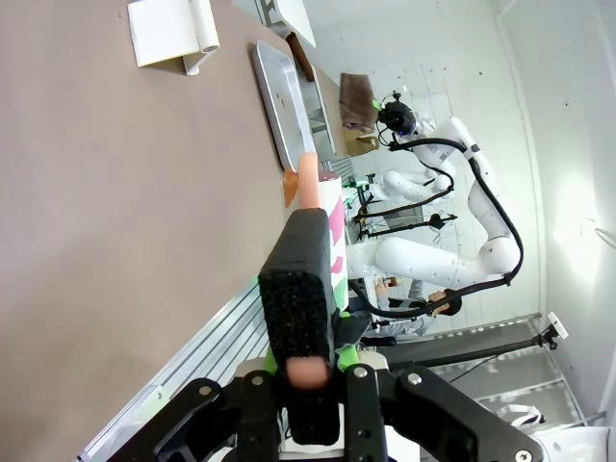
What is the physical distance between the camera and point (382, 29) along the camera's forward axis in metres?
3.481

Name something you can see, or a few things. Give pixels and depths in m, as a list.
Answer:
- table [96, 192]: 0.299 m

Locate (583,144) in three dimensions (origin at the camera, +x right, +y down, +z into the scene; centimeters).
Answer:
(225.6, -87.1, 220.8)

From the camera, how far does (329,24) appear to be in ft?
11.790

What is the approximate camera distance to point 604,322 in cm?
224.6

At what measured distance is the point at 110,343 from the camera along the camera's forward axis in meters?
0.287

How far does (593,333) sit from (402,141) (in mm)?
2989

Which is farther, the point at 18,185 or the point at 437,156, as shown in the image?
the point at 437,156

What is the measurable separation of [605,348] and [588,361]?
425 mm

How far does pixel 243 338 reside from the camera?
533 mm

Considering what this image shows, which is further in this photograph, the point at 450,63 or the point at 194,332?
the point at 450,63

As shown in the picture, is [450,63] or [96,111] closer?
[96,111]

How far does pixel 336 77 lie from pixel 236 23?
351.3 centimetres

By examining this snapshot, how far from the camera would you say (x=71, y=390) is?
23.0cm

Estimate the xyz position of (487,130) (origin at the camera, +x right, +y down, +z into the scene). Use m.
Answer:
(2.022, -1.383, 3.567)

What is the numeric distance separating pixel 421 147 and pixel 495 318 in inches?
163.23

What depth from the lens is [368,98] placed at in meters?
0.856

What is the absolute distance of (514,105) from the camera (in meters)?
3.356
